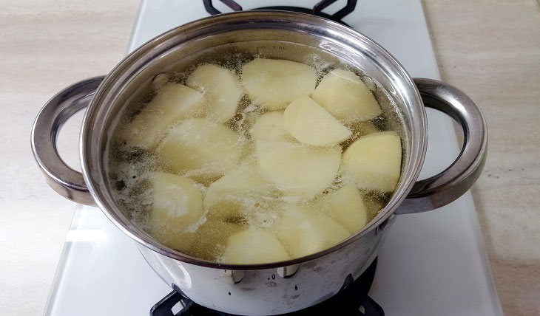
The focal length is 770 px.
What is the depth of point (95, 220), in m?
0.591
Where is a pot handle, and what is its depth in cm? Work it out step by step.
Position in the image: (467, 156)
Opposite edges: (440, 207), (459, 90)
Span in the image = √((459 − 440)² + (207 − 90)²) = 119 px
True span ≈ 7.2 cm
Depth = focal length × true span ÷ span in the image = 770 × 7.2 ÷ 119 = 46.6 cm
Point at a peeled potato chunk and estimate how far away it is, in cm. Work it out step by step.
Position in the image: (200, 149)
Opposite edges: (157, 148), (243, 149)
Span in the image = √((243 − 157)² + (149 − 148)²) = 86 px
True span ≈ 5.8 cm
Depth = focal length × true span ÷ span in the image = 770 × 5.8 ÷ 86 = 51.9 cm
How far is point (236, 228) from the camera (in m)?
0.484
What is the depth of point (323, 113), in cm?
54.2
